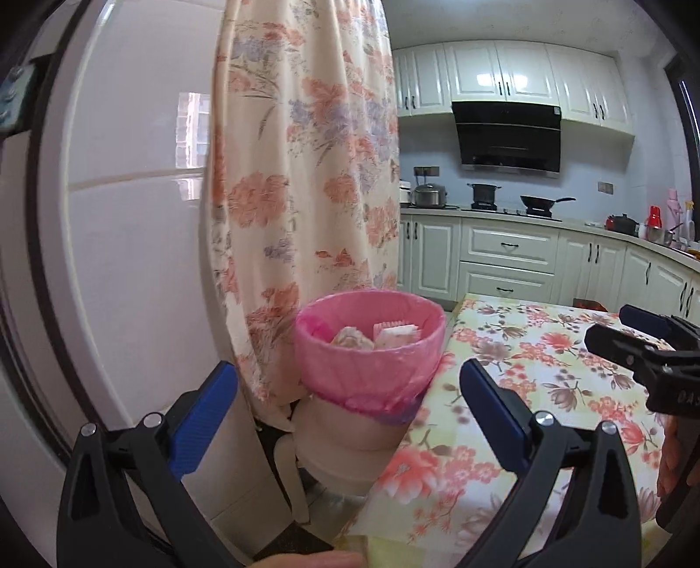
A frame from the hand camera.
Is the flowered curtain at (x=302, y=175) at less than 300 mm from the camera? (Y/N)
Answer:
N.
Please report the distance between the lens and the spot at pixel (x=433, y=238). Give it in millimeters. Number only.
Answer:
1924
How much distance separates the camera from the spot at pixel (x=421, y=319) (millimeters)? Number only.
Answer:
465
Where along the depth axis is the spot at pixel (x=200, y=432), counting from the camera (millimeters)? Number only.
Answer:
75
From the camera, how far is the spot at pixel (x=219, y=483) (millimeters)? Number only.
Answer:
358
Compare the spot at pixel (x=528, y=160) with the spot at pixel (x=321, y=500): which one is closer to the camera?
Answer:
spot at pixel (x=321, y=500)
